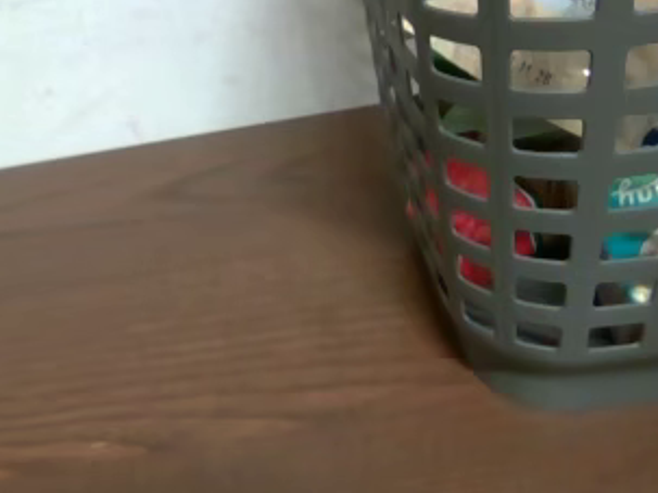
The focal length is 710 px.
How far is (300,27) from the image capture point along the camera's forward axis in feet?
1.92

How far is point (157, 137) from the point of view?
24.06 inches

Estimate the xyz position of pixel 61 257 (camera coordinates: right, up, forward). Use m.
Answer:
(-0.182, -0.007, 0.465)

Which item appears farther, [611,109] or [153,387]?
[153,387]

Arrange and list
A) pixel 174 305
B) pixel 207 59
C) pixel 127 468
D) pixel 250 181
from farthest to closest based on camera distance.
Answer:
pixel 207 59 → pixel 250 181 → pixel 174 305 → pixel 127 468

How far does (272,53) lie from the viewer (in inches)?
23.31

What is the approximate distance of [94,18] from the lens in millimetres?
549

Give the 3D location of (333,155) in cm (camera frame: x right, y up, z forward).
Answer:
(0.2, 7.2, 55.8)

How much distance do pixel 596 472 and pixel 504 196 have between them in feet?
0.42

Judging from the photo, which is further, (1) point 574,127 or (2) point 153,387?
(2) point 153,387

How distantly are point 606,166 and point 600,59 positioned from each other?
3.9 centimetres

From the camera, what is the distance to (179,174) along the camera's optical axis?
55.3 cm

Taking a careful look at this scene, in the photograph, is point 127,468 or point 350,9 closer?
point 127,468

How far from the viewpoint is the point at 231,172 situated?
549 mm

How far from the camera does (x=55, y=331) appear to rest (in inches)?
15.74

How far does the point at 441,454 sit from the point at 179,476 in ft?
0.38

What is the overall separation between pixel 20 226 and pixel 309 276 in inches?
9.25

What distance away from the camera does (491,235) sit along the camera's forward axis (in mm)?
266

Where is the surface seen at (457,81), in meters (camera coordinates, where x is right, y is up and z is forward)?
(0.041, 0.054, 0.234)

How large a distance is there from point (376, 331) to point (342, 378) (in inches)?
1.54

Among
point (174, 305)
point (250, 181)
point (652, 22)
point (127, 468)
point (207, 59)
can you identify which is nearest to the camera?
point (652, 22)

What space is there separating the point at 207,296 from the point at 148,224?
0.10 m

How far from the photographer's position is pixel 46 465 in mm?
317
